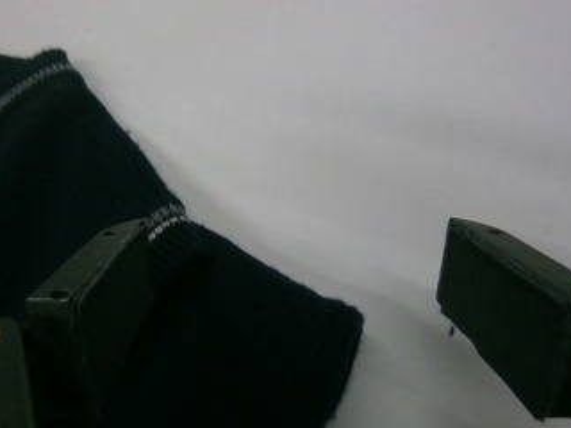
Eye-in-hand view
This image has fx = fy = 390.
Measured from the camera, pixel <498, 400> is 0.105 metres away.
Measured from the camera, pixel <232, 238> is 0.134 metres away.
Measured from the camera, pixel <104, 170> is 0.146 metres away.
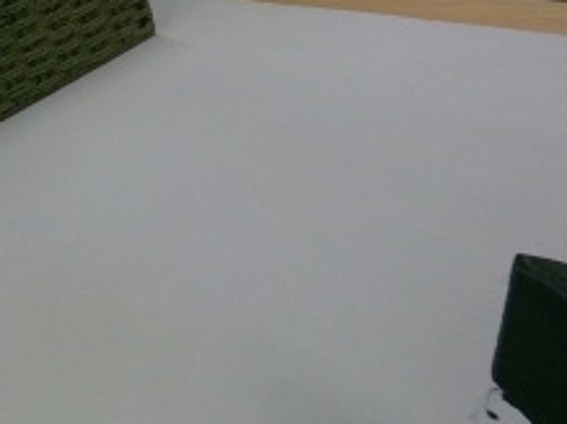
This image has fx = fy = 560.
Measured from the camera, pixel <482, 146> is 0.309 metres away.
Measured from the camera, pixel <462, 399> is 0.198 metres away.
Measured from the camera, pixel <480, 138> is 0.314 metres away.
